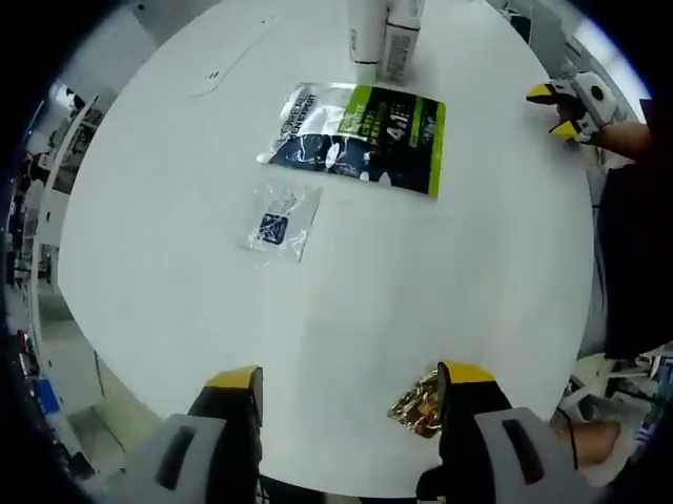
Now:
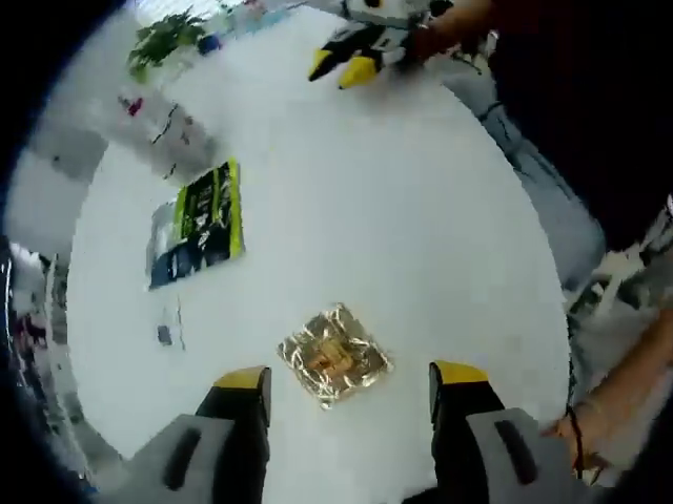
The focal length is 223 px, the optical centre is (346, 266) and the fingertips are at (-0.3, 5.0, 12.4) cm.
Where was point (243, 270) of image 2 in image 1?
[425, 214]
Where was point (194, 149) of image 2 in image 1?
[404, 63]
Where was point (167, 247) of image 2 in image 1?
[328, 131]
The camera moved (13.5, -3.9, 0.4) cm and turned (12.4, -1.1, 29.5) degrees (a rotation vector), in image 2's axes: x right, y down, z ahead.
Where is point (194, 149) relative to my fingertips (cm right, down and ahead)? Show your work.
In image 1: (404, 63)
Lens distortion: too large to triangulate
Estimated depth ≈ 18.4 cm
Right of the camera ≈ -17.4 cm
Down from the camera ≈ -13.4 cm
From the fingertips = (right, down, depth) - fingertips = (-17.4, -13.4, 18.4) - (-0.3, 5.0, 12.4) = (-17.1, -18.4, 6.0) cm
Is that point where the fingertips would close? no
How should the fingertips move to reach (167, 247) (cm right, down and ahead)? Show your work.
In image 1: (328, 131)
Lens distortion: too large to triangulate
Estimated depth ≈ 18.7 cm
Right of the camera ≈ -19.7 cm
Down from the camera ≈ -2.1 cm
From the fingertips = (right, down, depth) - fingertips = (-19.7, -2.1, 18.7) - (-0.3, 5.0, 12.4) = (-19.4, -7.1, 6.3) cm
Is that point where the fingertips would close? no
